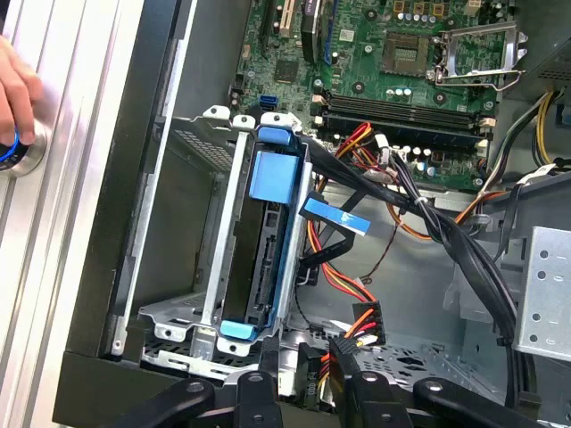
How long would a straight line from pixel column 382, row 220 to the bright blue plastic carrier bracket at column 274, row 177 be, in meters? 0.177 meters
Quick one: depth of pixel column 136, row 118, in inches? 7.3 inches
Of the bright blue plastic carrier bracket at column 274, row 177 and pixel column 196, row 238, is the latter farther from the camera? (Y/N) Y
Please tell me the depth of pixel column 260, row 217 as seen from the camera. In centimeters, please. 19.3 centimeters
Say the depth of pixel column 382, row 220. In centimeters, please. 33.6 centimeters
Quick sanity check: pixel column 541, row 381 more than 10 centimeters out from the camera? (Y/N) Y
